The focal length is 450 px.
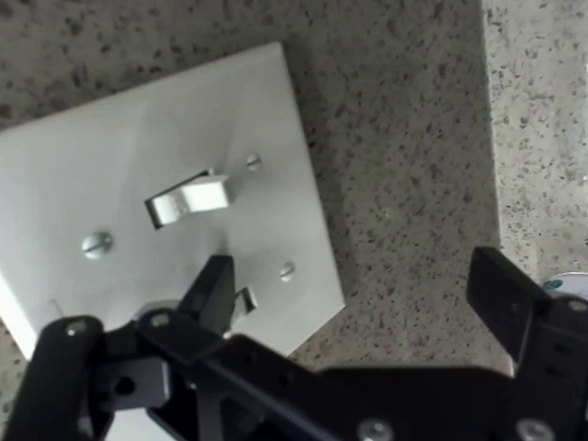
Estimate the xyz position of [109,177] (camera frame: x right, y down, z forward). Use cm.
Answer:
(-5.1, -1.2, 12.3)

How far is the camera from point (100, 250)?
0.403ft

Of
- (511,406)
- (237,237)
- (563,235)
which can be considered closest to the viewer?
(511,406)

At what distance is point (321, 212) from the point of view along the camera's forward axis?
0.18m

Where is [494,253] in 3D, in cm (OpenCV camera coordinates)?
(6.6, 1.1, 15.4)

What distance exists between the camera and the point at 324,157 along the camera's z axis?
0.611ft

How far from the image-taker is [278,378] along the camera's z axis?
0.08 m

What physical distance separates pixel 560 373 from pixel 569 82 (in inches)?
8.11

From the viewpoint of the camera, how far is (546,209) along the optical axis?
28.2 cm

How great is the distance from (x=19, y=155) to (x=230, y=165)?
63 mm

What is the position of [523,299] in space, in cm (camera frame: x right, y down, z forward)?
(6.5, 2.2, 13.2)

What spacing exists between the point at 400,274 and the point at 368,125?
0.08 metres

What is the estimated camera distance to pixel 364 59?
0.639 feet

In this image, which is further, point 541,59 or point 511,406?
point 541,59

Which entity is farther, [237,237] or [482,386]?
[237,237]

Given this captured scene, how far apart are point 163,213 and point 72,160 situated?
0.099 ft

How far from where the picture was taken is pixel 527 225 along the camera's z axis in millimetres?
294

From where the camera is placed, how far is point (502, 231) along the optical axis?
0.31 meters

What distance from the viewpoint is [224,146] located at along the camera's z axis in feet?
0.48

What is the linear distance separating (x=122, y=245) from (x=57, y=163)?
0.094 feet

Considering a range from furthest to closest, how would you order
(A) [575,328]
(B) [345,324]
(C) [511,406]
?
(B) [345,324]
(A) [575,328]
(C) [511,406]

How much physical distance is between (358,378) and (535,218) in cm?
24.1

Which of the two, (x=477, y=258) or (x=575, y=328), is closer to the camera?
(x=575, y=328)
